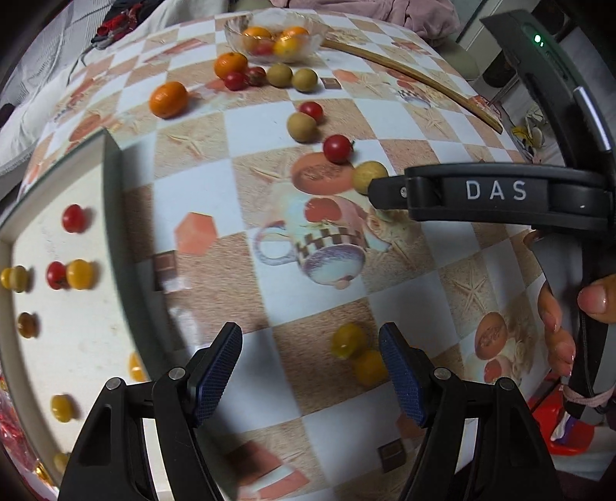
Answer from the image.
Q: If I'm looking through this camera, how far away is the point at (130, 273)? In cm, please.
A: 12.4cm
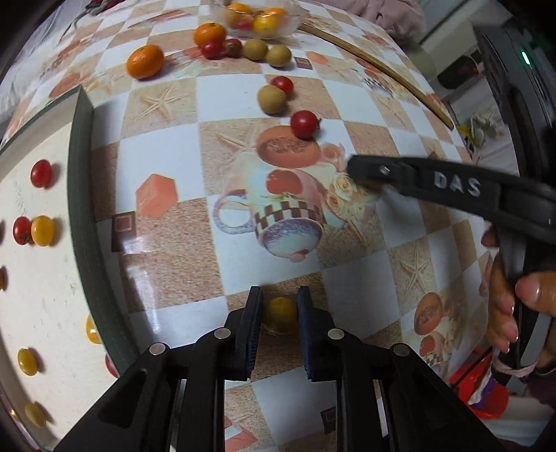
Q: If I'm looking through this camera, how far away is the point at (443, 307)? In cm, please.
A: 17.7cm
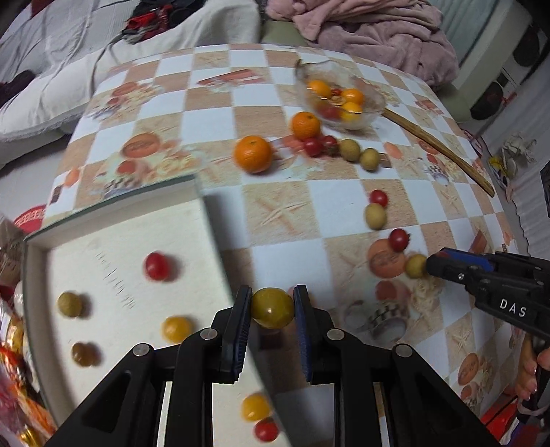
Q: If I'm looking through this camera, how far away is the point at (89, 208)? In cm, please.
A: 14.8cm
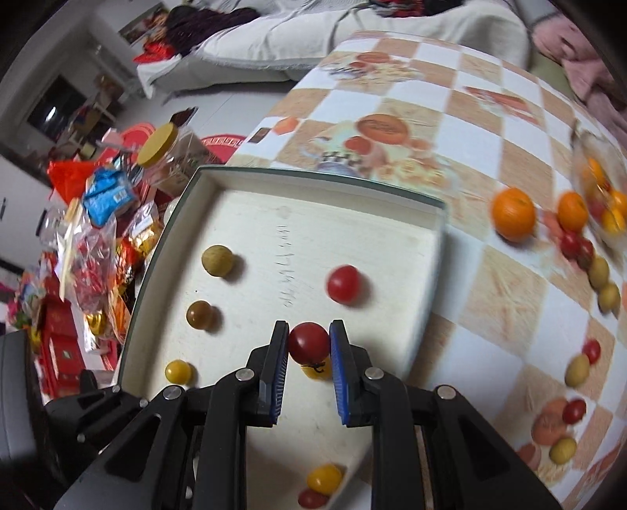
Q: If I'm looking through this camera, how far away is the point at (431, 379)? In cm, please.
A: 12.8cm
